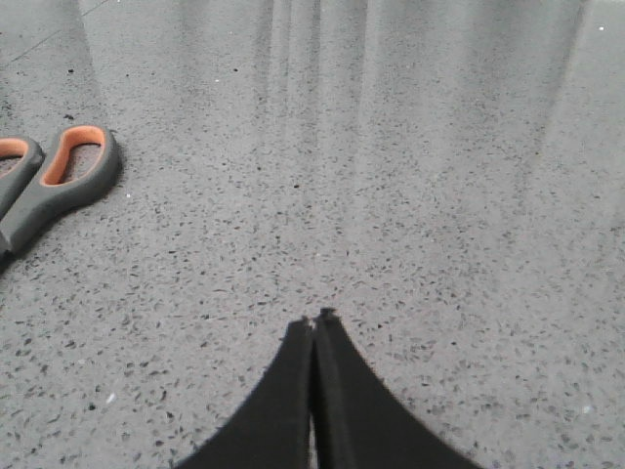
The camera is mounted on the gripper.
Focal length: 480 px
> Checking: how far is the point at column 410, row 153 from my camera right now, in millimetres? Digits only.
274
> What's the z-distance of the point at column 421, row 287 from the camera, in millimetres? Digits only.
190
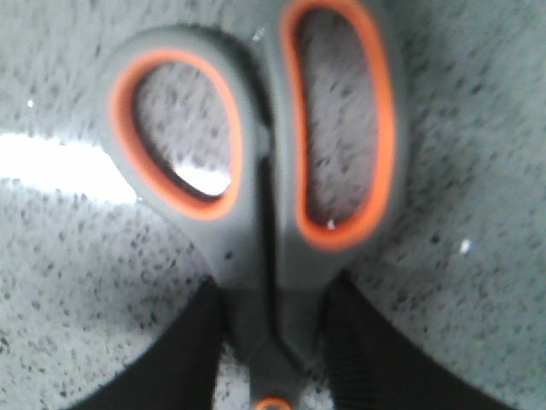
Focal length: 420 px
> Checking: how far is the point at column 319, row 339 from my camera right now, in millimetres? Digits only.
115
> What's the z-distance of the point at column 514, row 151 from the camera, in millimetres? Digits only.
118
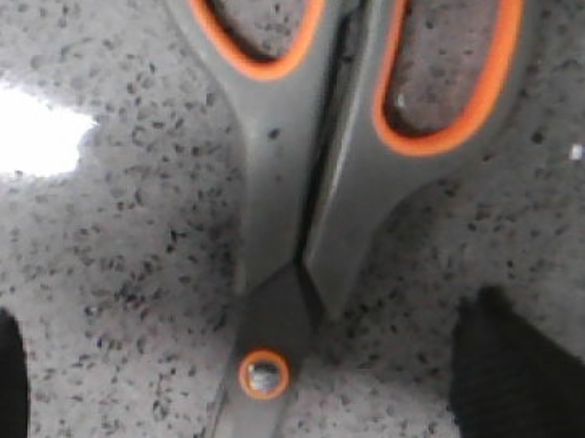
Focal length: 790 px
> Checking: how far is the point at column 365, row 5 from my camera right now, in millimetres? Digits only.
157
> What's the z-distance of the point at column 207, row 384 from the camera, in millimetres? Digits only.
179
